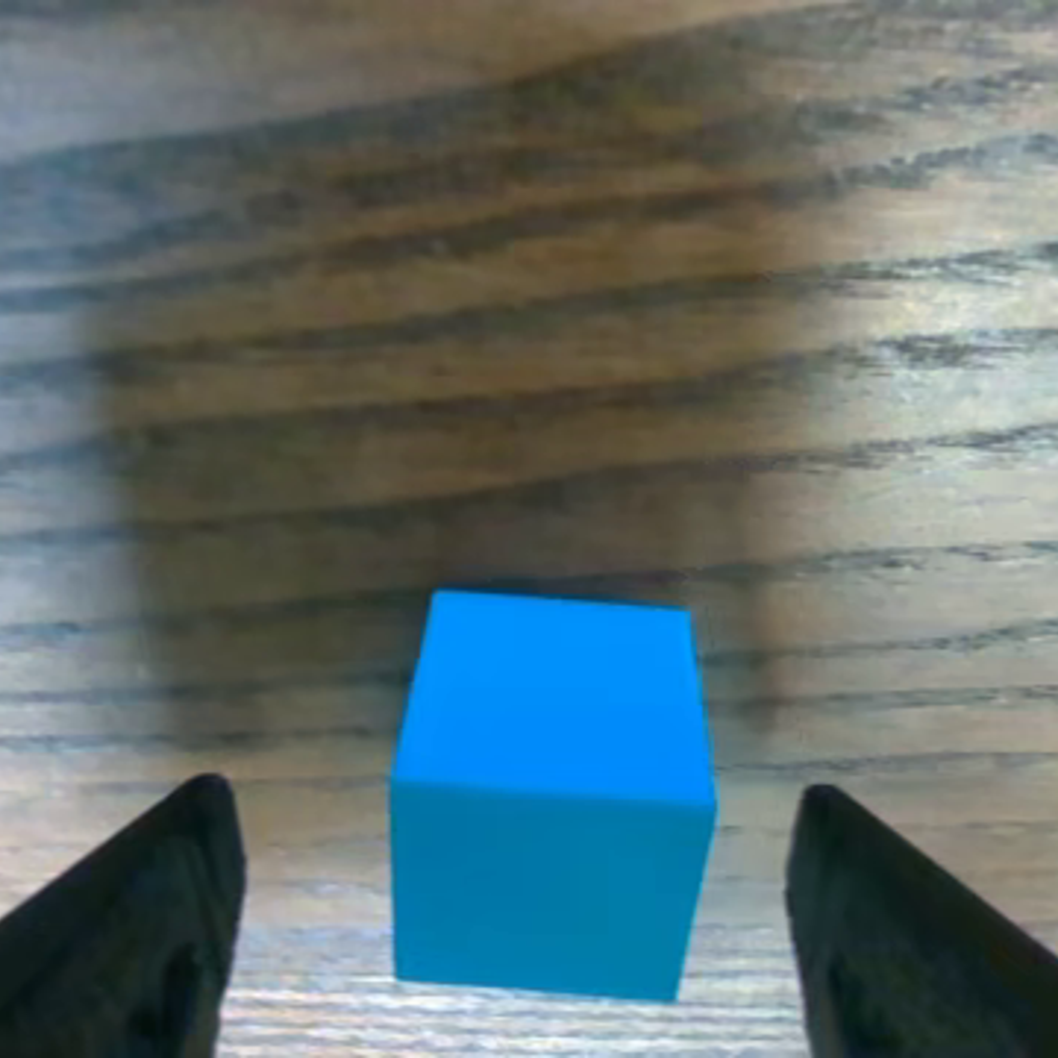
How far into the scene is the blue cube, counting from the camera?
Roughly 0.074 m

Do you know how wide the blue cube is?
Roughly 0.025 m

